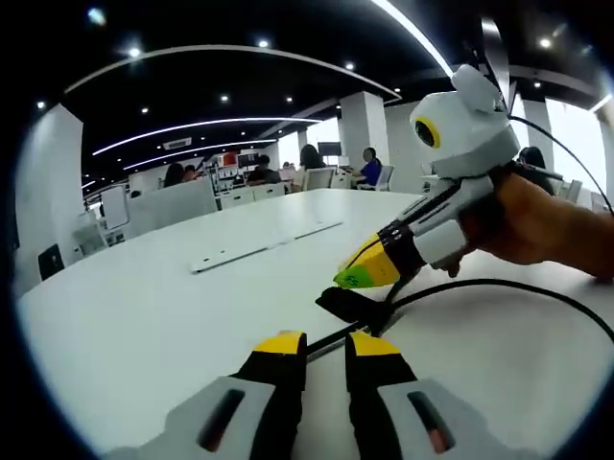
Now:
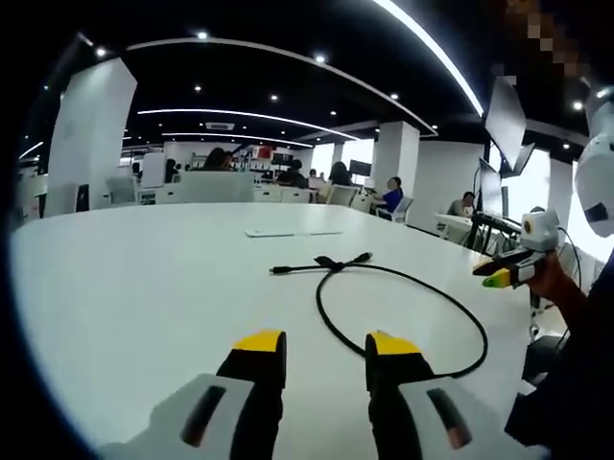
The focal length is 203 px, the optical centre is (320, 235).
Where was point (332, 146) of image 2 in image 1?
[295, 134]
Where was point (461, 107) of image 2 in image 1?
[422, 64]
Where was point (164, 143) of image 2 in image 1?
[128, 177]
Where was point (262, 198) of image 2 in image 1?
[233, 204]
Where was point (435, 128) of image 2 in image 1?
[397, 92]
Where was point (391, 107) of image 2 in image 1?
[348, 79]
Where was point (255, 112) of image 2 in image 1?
[209, 119]
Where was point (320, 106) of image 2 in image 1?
[274, 96]
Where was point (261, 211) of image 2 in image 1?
[222, 221]
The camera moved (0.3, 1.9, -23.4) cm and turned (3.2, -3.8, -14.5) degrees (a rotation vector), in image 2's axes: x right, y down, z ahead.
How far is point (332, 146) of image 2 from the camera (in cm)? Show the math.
Match in image 1: (295, 134)
Lens distortion: too large to triangulate
Estimated depth: about 595.3 cm
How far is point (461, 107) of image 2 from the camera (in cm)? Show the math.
Match in image 1: (422, 64)
Lens distortion: too large to triangulate
Estimated depth: about 250.4 cm
